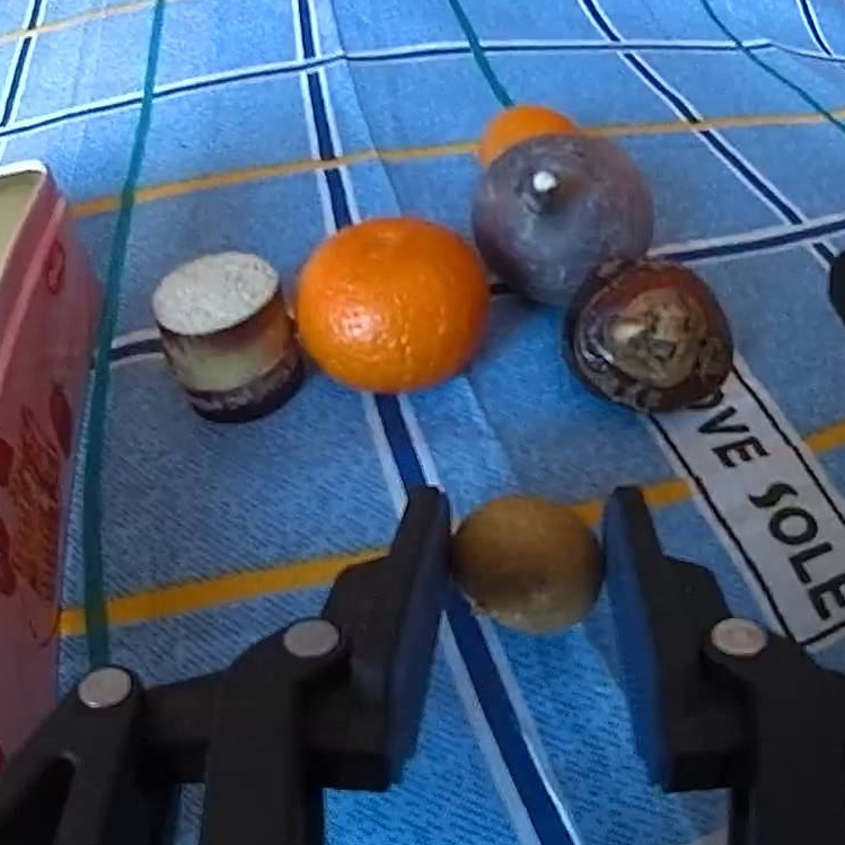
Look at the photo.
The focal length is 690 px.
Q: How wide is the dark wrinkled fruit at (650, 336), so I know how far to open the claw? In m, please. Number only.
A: 0.040
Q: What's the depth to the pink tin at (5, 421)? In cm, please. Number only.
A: 11.2
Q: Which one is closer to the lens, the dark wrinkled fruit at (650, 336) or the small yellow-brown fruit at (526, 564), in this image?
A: small yellow-brown fruit
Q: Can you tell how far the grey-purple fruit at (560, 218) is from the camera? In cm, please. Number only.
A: 16.8
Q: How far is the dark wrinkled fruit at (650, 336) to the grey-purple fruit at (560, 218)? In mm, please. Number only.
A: 38
